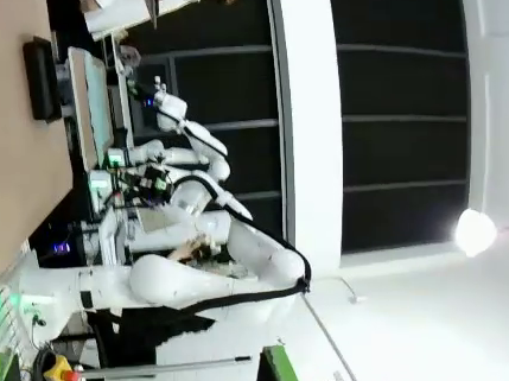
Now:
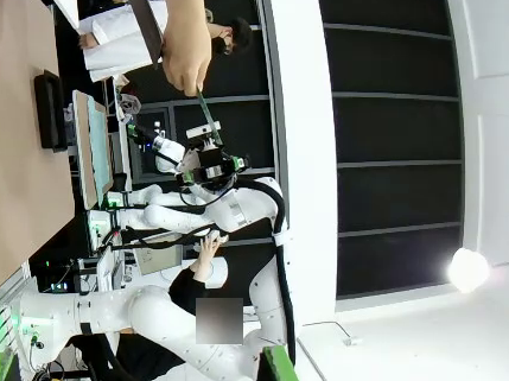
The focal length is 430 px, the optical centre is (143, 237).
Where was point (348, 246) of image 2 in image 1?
[353, 200]
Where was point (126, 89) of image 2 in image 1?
[125, 41]
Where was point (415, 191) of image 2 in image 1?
[421, 146]
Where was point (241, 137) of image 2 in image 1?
[243, 88]
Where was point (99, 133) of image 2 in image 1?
[97, 90]
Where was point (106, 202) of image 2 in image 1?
[106, 160]
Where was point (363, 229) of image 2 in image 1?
[369, 184]
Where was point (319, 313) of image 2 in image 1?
[324, 269]
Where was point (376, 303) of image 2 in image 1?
[381, 258]
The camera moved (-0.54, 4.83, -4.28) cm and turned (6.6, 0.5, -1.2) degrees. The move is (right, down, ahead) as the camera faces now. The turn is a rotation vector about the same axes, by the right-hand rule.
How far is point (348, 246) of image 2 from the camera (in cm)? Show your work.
Match in image 1: (353, 200)
Lens distortion: too large to triangulate
Depth: about 518.1 cm
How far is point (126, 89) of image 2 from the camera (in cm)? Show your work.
Match in image 1: (125, 41)
Lens distortion: too large to triangulate
Depth: about 489.9 cm
